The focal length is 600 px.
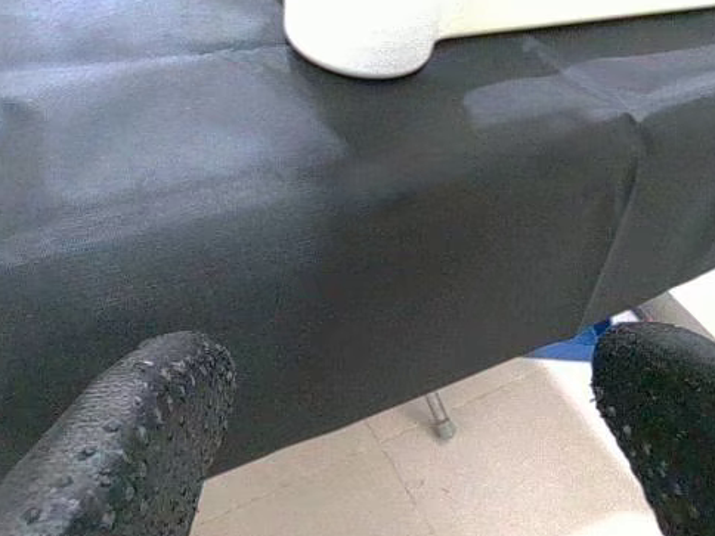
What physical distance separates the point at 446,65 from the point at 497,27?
45 mm

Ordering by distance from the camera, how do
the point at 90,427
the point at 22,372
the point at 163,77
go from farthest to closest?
the point at 163,77
the point at 22,372
the point at 90,427

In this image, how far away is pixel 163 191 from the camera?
0.202 metres

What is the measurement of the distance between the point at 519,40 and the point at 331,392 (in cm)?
19.5

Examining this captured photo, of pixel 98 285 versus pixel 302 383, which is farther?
pixel 302 383

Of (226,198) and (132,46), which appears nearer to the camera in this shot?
(226,198)

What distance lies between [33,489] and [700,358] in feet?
0.270

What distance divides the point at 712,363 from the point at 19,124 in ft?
0.736

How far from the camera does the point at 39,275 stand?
181 millimetres

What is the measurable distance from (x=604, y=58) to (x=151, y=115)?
0.724 ft

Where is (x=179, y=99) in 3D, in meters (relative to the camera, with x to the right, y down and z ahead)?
(-0.068, -0.065, 0.234)

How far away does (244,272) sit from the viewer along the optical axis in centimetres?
20.9

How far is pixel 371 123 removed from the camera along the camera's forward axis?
0.783ft

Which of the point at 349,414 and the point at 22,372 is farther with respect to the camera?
the point at 349,414

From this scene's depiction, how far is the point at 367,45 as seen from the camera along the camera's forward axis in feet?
0.804

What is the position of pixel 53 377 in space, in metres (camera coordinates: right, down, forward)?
(-0.098, 0.035, 0.193)

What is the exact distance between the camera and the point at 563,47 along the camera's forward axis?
30.2 cm

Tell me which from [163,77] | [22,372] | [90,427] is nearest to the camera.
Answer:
[90,427]

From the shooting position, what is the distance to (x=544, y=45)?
0.984ft

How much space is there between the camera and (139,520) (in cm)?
6.6

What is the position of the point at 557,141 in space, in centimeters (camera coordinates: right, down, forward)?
(8.6, -5.5, 25.6)

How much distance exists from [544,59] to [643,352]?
0.238 metres

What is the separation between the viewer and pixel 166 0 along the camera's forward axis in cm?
28.1
